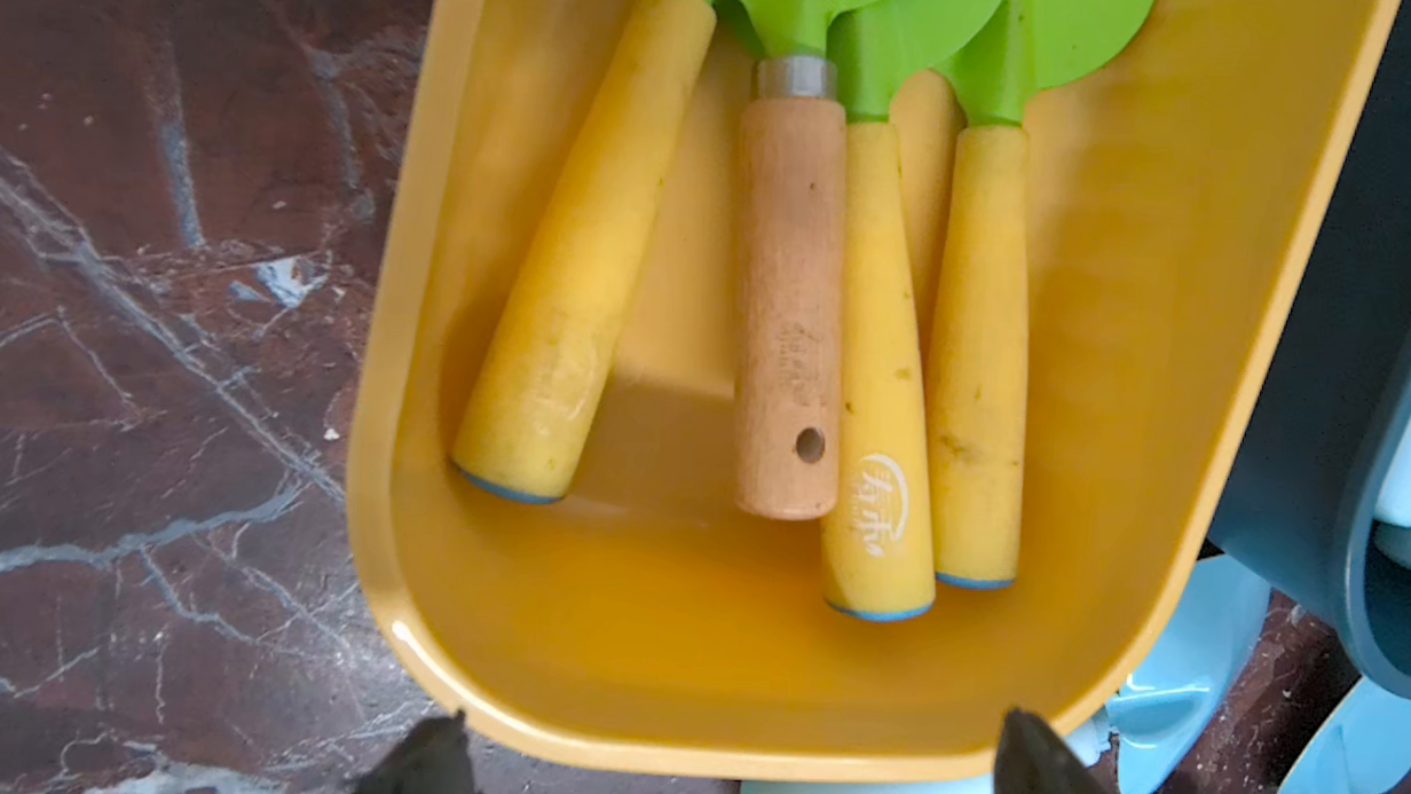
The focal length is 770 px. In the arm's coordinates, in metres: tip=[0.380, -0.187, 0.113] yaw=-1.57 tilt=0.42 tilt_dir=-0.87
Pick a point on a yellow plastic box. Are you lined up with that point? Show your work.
Yellow plastic box: at (622, 626)
Going straight down, the gripper lands at: (601, 466)
Offset right in the image ≈ -0.002 m
Offset up in the image ≈ -0.020 m
Image right, in the arm's axes = (cos(yaw), sin(yaw)) = (cos(-1.57), sin(-1.57)) = (0.001, -1.000)
Image up, in the arm's axes = (-sin(yaw), cos(yaw)) = (1.000, 0.001)
Move = offset right · image right + offset up · image up = -0.002 · (0.001, -1.000) + (-0.020) · (1.000, 0.001) = (-0.020, 0.002) m
New position = tip + move = (0.380, -0.187) + (-0.020, 0.002) = (0.360, -0.185) m
Distance to move = √((-0.020)² + 0.002²) = 0.02010 m
Lined up (within 0.02 m)? 0.02010 ≥ 0.02, so no
